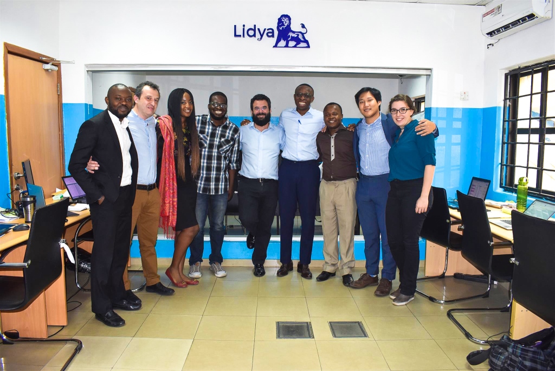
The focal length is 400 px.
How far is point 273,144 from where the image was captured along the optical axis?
3.85 m

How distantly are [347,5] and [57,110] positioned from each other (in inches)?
128

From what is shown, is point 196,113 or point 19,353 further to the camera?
point 196,113

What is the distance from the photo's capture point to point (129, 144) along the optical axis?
9.71 ft

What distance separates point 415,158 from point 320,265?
1.86m

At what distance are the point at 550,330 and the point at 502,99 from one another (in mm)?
2755

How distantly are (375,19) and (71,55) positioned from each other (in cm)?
323

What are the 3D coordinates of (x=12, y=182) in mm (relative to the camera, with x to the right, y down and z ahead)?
(-2316, -28, 3539)

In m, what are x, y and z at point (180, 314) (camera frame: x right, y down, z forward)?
(-0.76, 1.01, 3.17)

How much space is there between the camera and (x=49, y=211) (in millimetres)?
2309

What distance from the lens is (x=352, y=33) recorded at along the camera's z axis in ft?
14.1

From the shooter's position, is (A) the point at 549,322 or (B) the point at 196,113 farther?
(B) the point at 196,113

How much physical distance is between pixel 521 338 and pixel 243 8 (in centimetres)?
377

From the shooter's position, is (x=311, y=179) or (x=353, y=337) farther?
(x=311, y=179)

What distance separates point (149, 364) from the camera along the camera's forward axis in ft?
8.02

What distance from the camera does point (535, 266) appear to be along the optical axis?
2.11m

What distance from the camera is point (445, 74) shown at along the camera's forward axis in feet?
14.5

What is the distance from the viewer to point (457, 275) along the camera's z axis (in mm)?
4090

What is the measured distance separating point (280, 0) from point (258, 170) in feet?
6.09

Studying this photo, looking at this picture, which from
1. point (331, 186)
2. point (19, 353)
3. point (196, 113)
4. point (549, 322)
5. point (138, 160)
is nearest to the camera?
point (549, 322)

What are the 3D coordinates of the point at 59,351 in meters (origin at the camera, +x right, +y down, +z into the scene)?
(-1.40, 1.06, 2.60)

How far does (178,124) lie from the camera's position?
3.39 metres

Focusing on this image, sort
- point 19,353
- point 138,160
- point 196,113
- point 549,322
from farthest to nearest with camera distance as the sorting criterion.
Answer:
point 196,113 → point 138,160 → point 19,353 → point 549,322
